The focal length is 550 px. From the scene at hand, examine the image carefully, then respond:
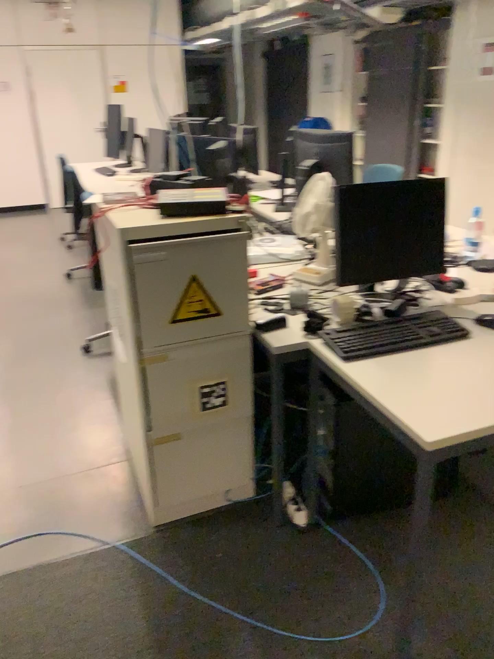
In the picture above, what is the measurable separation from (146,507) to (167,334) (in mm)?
707

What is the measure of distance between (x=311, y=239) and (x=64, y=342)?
2.02 m

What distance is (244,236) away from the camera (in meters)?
1.75

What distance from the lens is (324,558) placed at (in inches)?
72.9

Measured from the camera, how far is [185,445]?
1934 millimetres

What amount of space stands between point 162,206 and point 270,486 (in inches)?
46.5

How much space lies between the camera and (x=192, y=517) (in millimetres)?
2043

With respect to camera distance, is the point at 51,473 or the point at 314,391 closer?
the point at 314,391

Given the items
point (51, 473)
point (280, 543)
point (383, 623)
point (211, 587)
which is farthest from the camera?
point (51, 473)

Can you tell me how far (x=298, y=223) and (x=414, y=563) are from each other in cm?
131

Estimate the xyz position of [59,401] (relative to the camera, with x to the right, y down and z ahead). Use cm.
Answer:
(-97, 41, 284)

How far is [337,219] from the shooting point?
1.88 meters

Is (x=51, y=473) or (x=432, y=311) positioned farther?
(x=51, y=473)

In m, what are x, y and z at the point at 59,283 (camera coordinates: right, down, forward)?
(-1.60, -0.34, 4.70)

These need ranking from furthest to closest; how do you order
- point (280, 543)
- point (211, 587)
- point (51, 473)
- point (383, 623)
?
1. point (51, 473)
2. point (280, 543)
3. point (211, 587)
4. point (383, 623)

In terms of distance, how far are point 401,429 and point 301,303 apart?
0.83 metres

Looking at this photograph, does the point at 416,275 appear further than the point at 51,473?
No

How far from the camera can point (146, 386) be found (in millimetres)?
1747

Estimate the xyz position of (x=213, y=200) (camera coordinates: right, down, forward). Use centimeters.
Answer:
(-10, -39, 175)

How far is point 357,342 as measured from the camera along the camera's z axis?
1.67 meters

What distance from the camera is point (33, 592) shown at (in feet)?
5.75

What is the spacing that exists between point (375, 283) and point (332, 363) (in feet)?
1.90

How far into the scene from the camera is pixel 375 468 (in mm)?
2014
